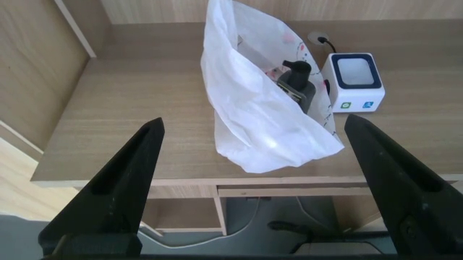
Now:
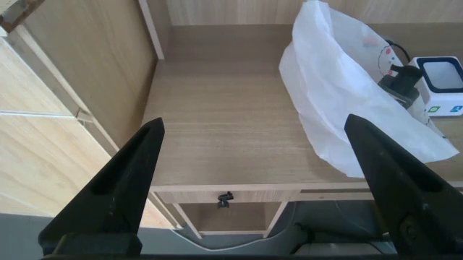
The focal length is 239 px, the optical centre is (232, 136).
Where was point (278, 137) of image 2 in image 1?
[190, 133]
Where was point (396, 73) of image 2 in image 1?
[288, 69]
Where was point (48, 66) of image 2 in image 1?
out of view
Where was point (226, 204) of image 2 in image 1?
hidden
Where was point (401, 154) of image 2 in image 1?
on the gripper
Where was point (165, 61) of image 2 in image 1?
[97, 59]
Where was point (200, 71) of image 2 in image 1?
[128, 69]
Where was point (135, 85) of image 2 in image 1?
[58, 83]
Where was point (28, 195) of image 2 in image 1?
out of view
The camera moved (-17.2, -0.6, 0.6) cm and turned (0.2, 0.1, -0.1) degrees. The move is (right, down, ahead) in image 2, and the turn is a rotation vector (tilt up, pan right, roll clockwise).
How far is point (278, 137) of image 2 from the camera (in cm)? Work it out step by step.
In image 1: (190, 133)
Lens distortion: small
Without the rotation = (190, 133) rotated by (-0.2, -0.1, 0.1) degrees = (190, 134)
Parallax in x = 190 - 278 = -88 px
Pixels from centre = 190 - 232 = -42 px
Depth = (focal length * move right - pixels from centre * move ahead) / parallax = (239 * (-17.2) - (-42) * 0.6) / (-88) = (-4110.8 - (-25.2)) / (-88) = -4085.6 / (-88) = 46.4 cm
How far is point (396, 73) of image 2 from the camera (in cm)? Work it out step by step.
In image 1: (288, 69)
Lens distortion: small
Without the rotation = (288, 69) rotated by (-0.2, -0.1, 0.1) degrees = (288, 70)
Parallax in x = 288 - 396 = -108 px
Pixels from centre = 288 - 232 = 56 px
Depth = (focal length * move right - pixels from centre * move ahead) / parallax = (239 * (-17.2) - 56 * 0.6) / (-108) = (-4110.8 - 33.6) / (-108) = -4144.4 / (-108) = 38.4 cm
